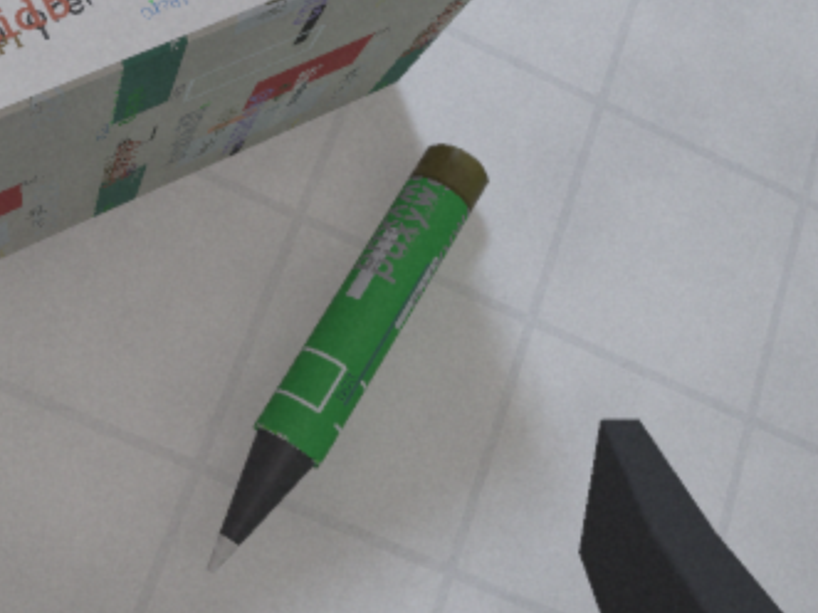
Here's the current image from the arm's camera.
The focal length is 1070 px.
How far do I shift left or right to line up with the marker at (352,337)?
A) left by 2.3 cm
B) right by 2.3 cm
B
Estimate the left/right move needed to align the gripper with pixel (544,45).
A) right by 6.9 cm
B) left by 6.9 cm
A
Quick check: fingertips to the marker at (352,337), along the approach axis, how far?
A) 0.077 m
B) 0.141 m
A
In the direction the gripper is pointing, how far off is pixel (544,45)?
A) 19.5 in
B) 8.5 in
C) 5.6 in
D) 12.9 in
C
